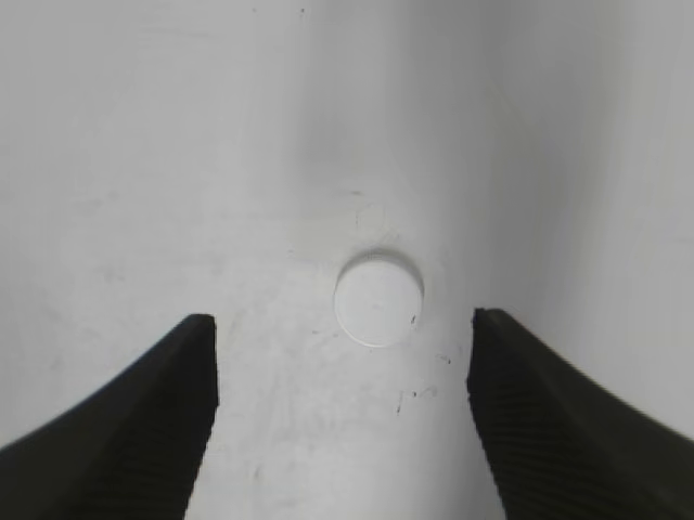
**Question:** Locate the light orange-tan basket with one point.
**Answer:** Light orange-tan basket not visible.

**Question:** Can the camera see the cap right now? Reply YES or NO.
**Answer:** YES.

